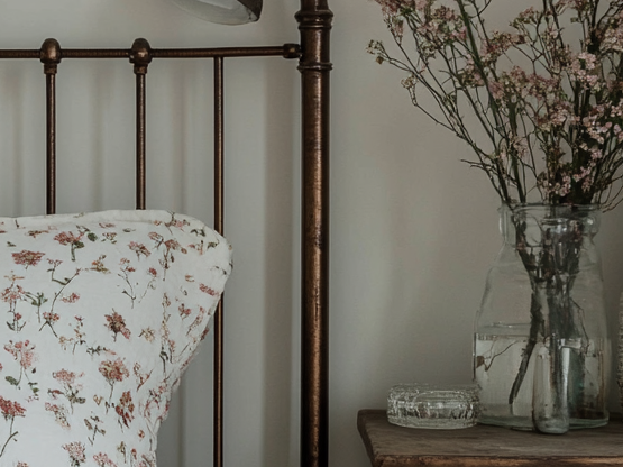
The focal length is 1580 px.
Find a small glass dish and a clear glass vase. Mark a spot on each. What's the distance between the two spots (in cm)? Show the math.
Small glass dish: pixel (433, 408), depth ≈ 150.9 cm
Clear glass vase: pixel (543, 322), depth ≈ 149.8 cm
Gap in the image plane ≈ 13.0 cm
Depth gap = 150.9 − 149.8 = 1.1 cm
Total distance = √(gap in the image plane² + depth gap²) = √(13.0² + 1.1²) = 13.0 cm
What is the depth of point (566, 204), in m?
1.490
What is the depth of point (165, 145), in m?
1.696
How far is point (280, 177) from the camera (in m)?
1.691
